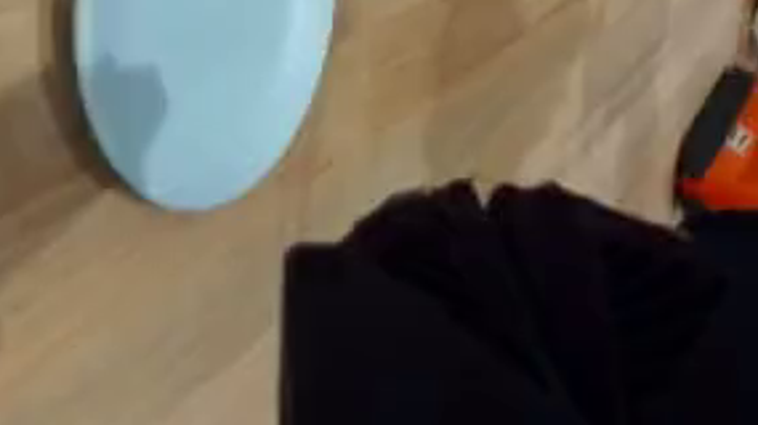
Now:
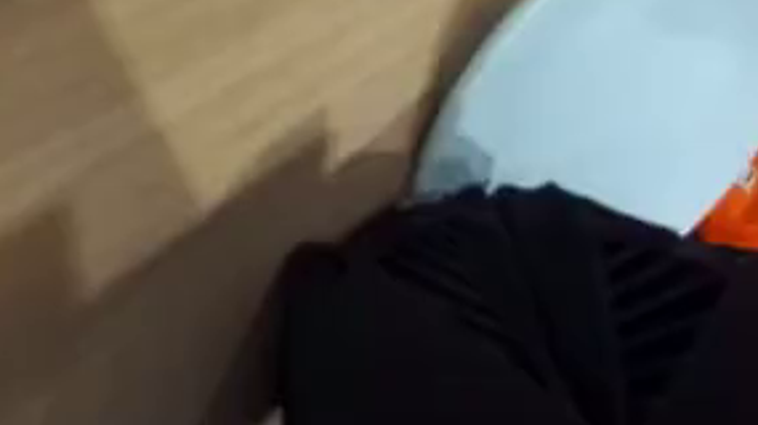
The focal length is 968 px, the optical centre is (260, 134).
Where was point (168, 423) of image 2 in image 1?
out of view
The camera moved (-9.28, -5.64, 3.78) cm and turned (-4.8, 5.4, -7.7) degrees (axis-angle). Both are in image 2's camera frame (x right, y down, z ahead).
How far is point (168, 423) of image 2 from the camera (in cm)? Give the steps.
Same point in image 1: out of view, so can't triangulate
Depth: about 13.9 cm
